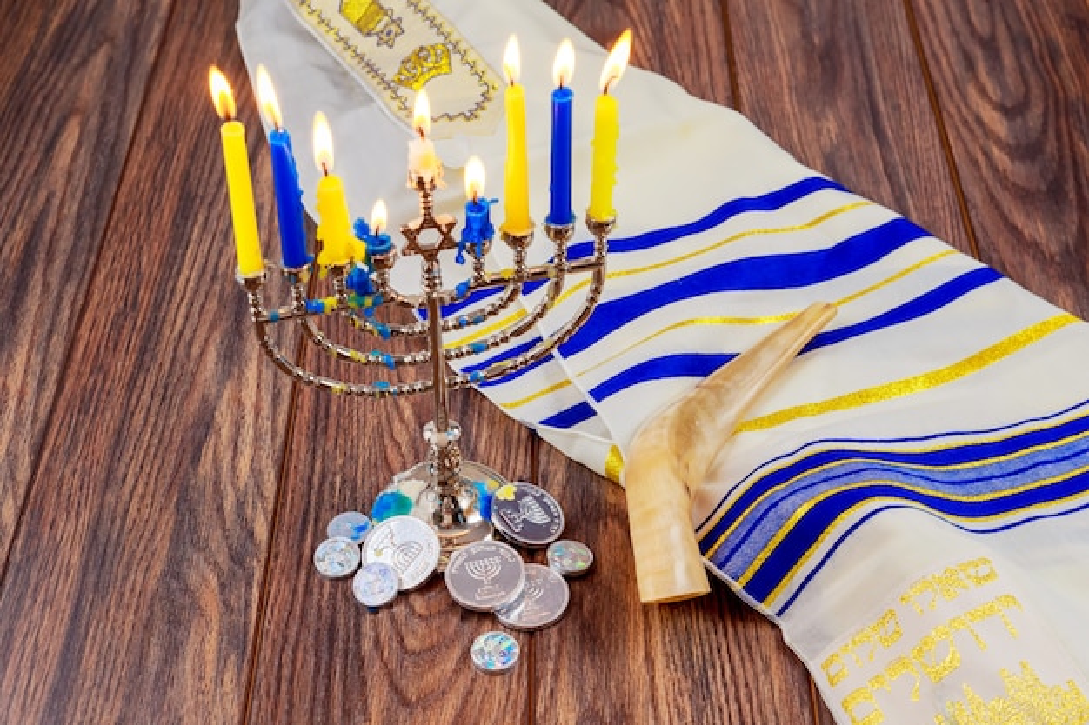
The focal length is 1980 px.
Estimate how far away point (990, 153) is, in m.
1.047
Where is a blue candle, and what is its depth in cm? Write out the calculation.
Location: (284, 178)
Edge pixels: (263, 66), (300, 266)
Size in the image = sqrt((300 - 263)**2 + (266 - 66)**2) = 203 px
True size ~ 7.4 cm
Distance = focal length * true size / size in the image = 1980 * 7.4 / 203 = 72.2 cm
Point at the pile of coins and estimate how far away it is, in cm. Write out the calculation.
Location: (467, 565)
Edge pixels: (314, 555), (585, 572)
Size in the image = sqrt((585 - 314)**2 + (572 - 555)**2) = 272 px
True size ~ 11.2 cm
Distance = focal length * true size / size in the image = 1980 * 11.2 / 272 = 81.5 cm
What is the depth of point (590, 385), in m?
0.886
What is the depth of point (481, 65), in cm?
108.2
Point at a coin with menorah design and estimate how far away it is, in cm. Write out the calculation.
Location: (486, 576)
Edge pixels: (446, 581), (524, 569)
Size in the image = sqrt((524 - 446)**2 + (581 - 569)**2) = 79 px
True size ~ 3.2 cm
Distance = focal length * true size / size in the image = 1980 * 3.2 / 79 = 80.2 cm
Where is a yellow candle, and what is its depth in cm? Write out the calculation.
Location: (237, 178)
Edge pixels: (218, 68), (254, 275)
Size in the image = sqrt((254 - 218)**2 + (275 - 68)**2) = 210 px
True size ~ 7.7 cm
Distance = focal length * true size / size in the image = 1980 * 7.7 / 210 = 72.6 cm
